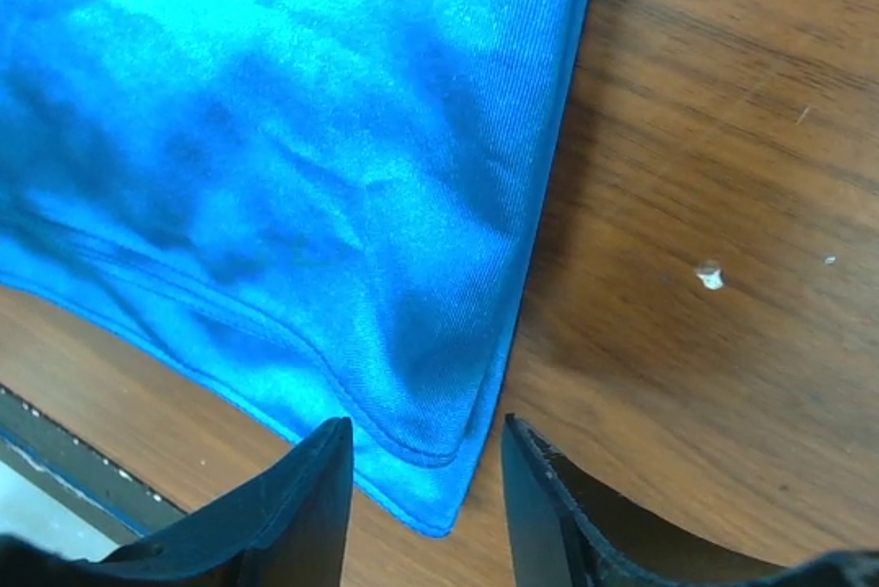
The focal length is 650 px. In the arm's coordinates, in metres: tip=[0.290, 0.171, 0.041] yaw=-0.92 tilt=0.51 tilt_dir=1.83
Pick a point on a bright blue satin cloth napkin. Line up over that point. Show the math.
Bright blue satin cloth napkin: pixel (263, 161)
Where the gripper would land: (460, 379)
Offset right in the picture ≈ -0.059 m
Offset up in the picture ≈ 0.043 m
Picture right, in the arm's axes = (cos(yaw), sin(yaw)) = (cos(-0.92), sin(-0.92)) = (0.606, -0.796)
Picture up, in the arm's axes = (-sin(yaw), cos(yaw)) = (0.796, 0.606)
Move = offset right × picture right + offset up × picture up = -0.059 × (0.606, -0.796) + 0.043 × (0.796, 0.606) = (-0.002, 0.073) m
Goal = tip + move = (0.290, 0.171) + (-0.002, 0.073) = (0.288, 0.244) m
Length of the move = √((-0.002)² + 0.073²) = 0.073 m
Already lined up (within 0.02 m)? 0.073 ≥ 0.02, so no
